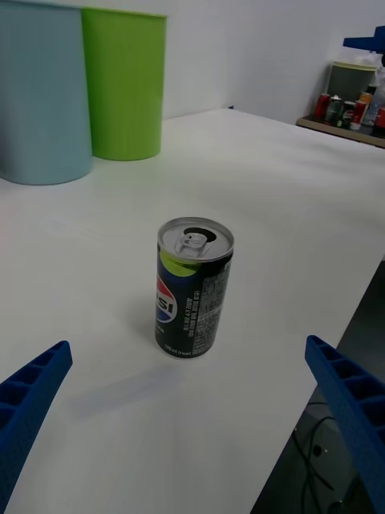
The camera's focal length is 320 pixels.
### width check, the can at (192, 265) vs 3 inches: is it wider
Return a boolean.
False

### Please tell me how long the can at (192, 265) is.
About 4.3 inches

